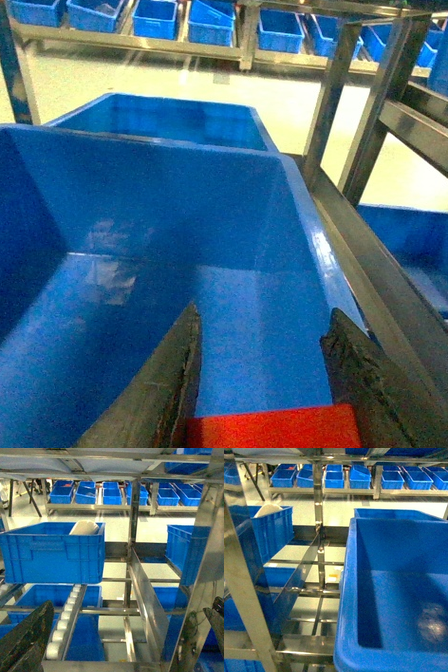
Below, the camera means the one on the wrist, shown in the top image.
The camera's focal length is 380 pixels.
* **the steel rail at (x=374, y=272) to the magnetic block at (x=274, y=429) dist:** 21.4 inches
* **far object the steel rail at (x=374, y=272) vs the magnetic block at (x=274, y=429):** the steel rail
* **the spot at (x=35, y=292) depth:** 17.8 inches
